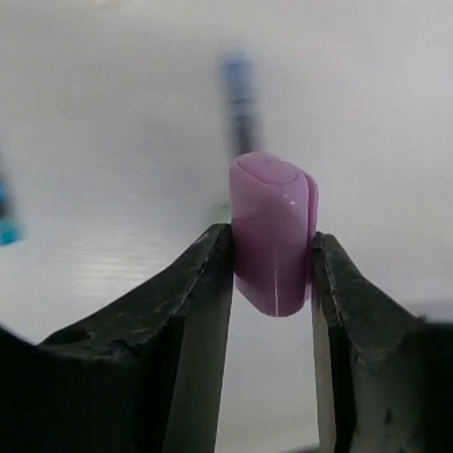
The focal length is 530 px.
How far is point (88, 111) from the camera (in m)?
0.225
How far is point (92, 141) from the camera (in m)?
0.229
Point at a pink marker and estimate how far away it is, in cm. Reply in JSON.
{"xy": [273, 194], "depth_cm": 14.0}
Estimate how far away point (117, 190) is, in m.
0.240
